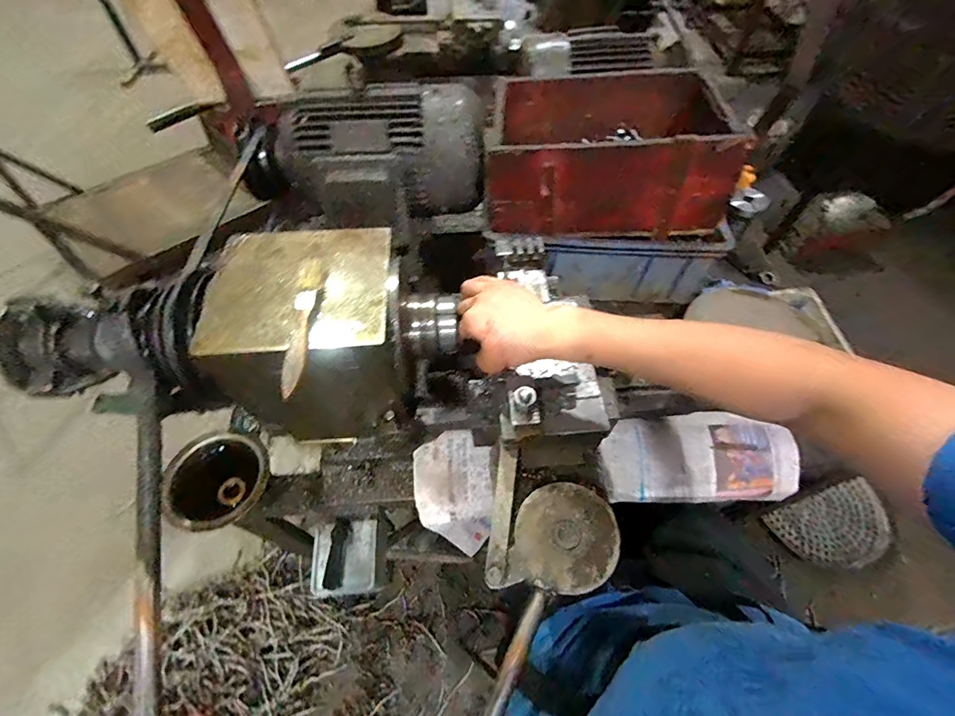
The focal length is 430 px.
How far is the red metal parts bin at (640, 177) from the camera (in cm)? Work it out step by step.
Edge pixels: (485, 154), (750, 154)
Real span ≈ 42.5 cm
Apparent span = 750 − 485 = 265 px
Depth = focal length × real span ÷ apparent span = 430 × 42.5 ÷ 265 = 69.0 cm
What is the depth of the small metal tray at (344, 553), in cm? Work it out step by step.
Edge pixels: (344, 519), (344, 597)
Real span ≈ 11.1 cm
Apparent span = 597 − 519 = 78 px
Depth = focal length × real span ÷ apparent span = 430 × 11.1 ÷ 78 = 61.2 cm
